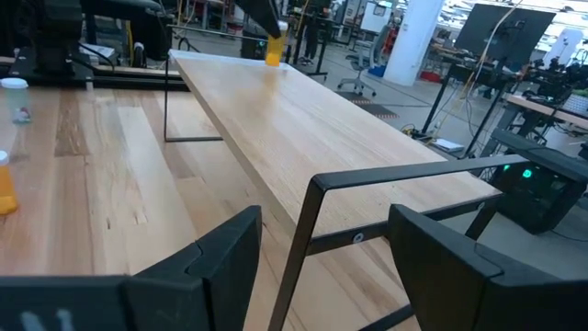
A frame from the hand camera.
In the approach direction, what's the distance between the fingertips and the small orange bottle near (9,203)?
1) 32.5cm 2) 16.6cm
2)

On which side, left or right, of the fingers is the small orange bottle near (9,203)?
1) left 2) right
1)

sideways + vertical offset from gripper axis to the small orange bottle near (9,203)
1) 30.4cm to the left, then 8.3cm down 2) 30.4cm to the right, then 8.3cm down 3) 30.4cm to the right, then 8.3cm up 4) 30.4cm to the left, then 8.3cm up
1)

